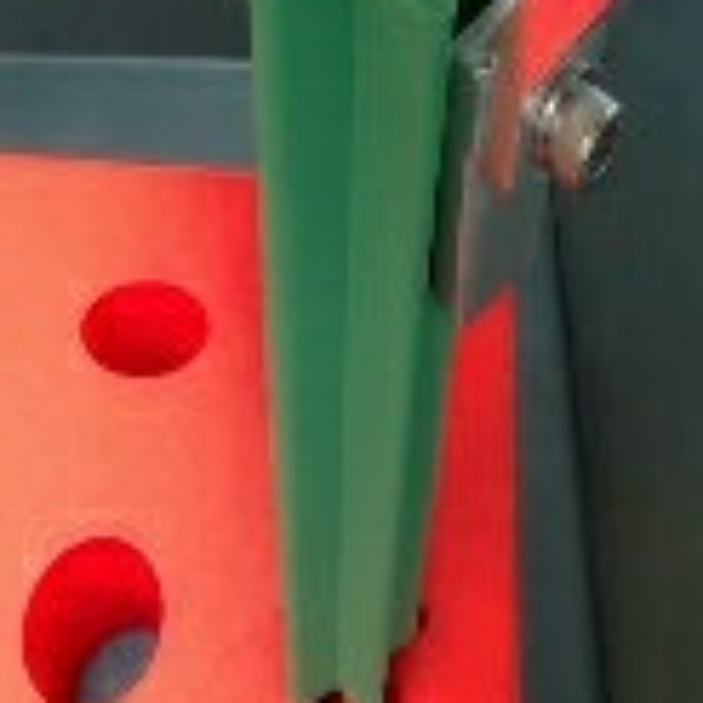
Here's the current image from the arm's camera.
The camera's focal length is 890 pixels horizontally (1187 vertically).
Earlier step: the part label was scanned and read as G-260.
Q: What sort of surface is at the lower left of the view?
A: A red surface with round holes
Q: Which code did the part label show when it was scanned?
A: G-260
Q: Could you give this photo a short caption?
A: Green ridged part over a red panel
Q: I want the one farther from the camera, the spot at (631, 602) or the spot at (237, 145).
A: The spot at (237, 145) is the farther one.
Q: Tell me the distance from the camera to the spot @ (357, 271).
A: The spot @ (357, 271) sits about 0.145 metres away.
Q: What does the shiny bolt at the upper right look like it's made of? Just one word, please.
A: Metal
